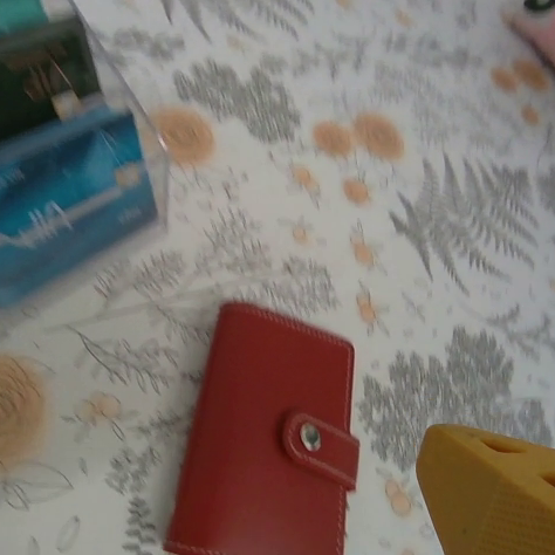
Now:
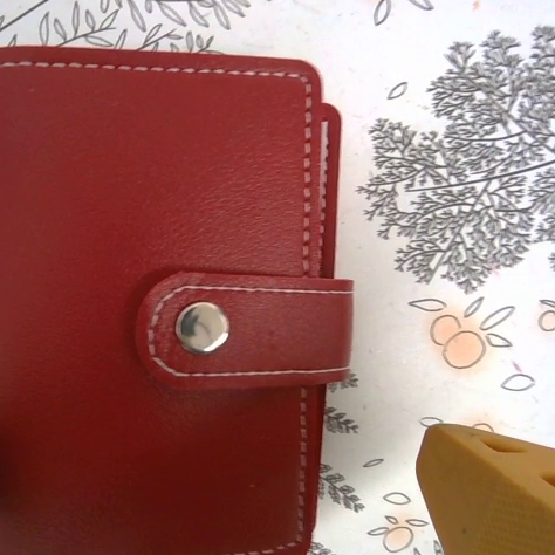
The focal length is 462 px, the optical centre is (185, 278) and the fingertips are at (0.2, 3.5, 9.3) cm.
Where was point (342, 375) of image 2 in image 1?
[354, 485]
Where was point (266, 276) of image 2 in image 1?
[332, 425]
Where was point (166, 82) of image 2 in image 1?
[298, 334]
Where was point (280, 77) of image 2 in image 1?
[340, 346]
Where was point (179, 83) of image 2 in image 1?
[303, 336]
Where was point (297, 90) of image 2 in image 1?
[347, 353]
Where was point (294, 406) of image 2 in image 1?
[337, 494]
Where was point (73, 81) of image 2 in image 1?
[264, 322]
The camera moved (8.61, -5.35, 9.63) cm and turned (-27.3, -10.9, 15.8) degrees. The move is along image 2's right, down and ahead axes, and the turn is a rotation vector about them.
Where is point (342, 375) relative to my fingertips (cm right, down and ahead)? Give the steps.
Match in image 1: (354, 485)
Lens distortion: small
With the camera's turn undone = (354, 485) rotated by (27.3, 10.9, -15.8) degrees = (469, 196)
Disparity in y = 196 − 375 = -179 px
Pixels from centre = 196 − 278 = -82 px
Depth = (focal length × move down − pixels from centre × move ahead) / disparity = (462 × (-5.35) − (-82) × 9.63) / (-179) = (-2471.7 − (-789.66)) / (-179) = -1682.04 / (-179) = 9.4 cm
Right of the camera = (x − centre x) × depth / focal length = (342 − 185) × 9.4 / 462 = 3.2 cm
Down from the camera = (y − centre y) × depth / focal length = (375 − 278) × 9.4 / 462 = 2.0 cm
Offset = (right, down, depth) − fingertips = (3.2, 2.0, 9.4) − (0.2, 3.5, 9.3) = (3.0, -1.5, 0.1) cm
If I closed now, would that point be between the fingertips? maybe
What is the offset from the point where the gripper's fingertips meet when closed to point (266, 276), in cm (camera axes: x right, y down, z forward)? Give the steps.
Match in image 1: (332, 425)
Lens distortion: small
With the camera's turn undone = (332, 425) rotated by (27.3, 10.9, -15.8) degrees = (440, 142)
Disparity in x = 440 − 266 = 174 px
Pixels from centre = 440 − 185 = 255 px
Depth = (focal length × move right − pixels from centre × move ahead) / disparity = (462 × 8.61 − 255 × 9.63) / 174 = (3977.82 − 2455.65) / 174 = 1522.17 / 174 = 8.7 cm
Right of the camera = (x − centre x) × depth / focal length = (266 − 185) × 8.7 / 462 = 1.5 cm
Down from the camera = (y − centre y) × depth / focal length = (276 − 278) × 8.7 / 462 = 0.0 cm
Offset = (right, down, depth) − fingertips = (1.5, 0.0, 8.7) − (0.2, 3.5, 9.3) = (1.3, -3.5, -0.6) cm
If I closed now, would that point be between the fingertips? no
